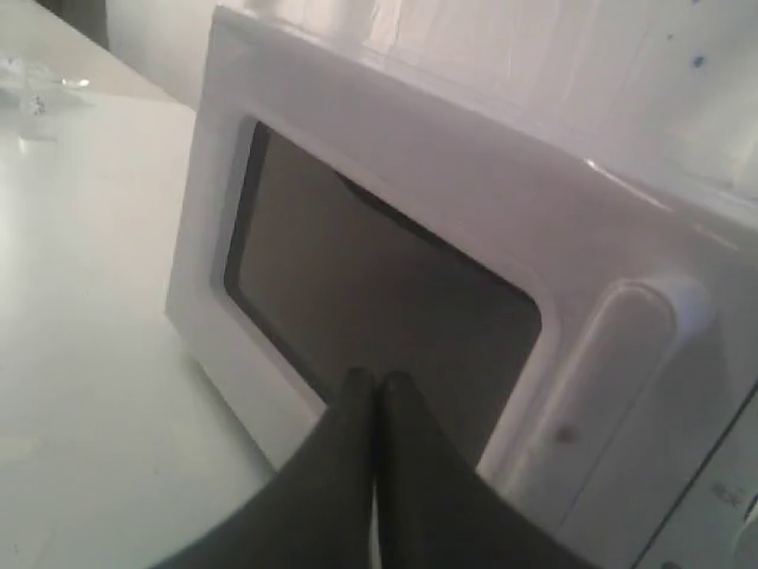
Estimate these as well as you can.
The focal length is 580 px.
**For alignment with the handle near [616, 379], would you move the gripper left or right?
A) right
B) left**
A)

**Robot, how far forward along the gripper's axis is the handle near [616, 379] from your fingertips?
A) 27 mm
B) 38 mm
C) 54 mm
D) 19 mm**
B)

